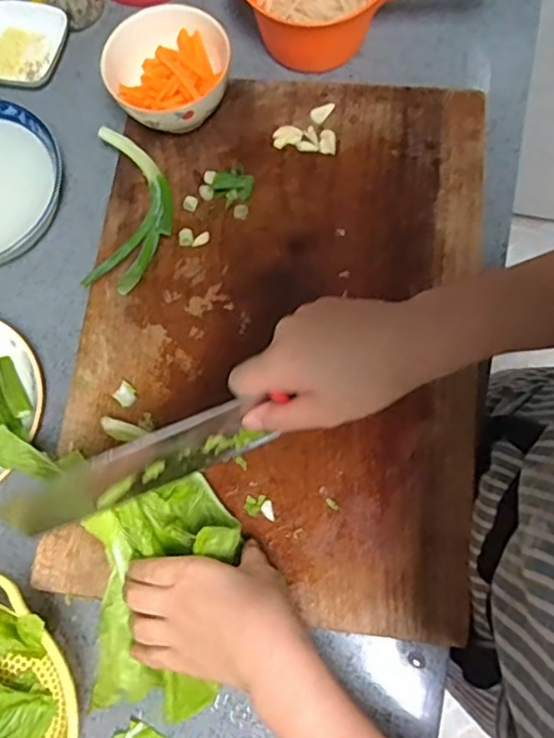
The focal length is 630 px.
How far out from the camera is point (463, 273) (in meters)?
0.553

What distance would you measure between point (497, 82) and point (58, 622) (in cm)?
66.2

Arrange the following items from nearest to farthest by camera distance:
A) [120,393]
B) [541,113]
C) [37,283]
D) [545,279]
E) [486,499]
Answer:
[545,279]
[486,499]
[120,393]
[37,283]
[541,113]

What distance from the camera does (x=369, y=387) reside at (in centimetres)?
35.3

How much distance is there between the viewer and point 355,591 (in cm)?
48.8

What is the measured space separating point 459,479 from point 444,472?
0.50 inches

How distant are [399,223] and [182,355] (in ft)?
0.751

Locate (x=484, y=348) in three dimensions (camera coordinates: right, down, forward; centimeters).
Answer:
(11.3, -1.1, 34.5)

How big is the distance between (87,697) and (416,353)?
0.390 metres

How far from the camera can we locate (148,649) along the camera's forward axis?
1.416ft

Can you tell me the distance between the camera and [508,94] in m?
0.641

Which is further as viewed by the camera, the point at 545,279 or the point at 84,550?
the point at 84,550

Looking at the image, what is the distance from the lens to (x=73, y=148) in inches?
25.46

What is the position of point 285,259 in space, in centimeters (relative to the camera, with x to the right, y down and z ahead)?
(0.8, -9.8, 56.4)

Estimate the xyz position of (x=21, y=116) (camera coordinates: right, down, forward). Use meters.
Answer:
(-0.247, -0.244, 0.601)

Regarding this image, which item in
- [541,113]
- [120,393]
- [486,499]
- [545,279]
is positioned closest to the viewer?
[545,279]

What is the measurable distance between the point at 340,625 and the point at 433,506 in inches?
4.60

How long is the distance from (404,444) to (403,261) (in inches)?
6.36

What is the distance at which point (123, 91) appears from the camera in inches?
21.99

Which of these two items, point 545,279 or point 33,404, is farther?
point 33,404

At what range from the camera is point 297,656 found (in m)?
0.367

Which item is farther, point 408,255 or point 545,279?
point 408,255

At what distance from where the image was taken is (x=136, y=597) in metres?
0.436
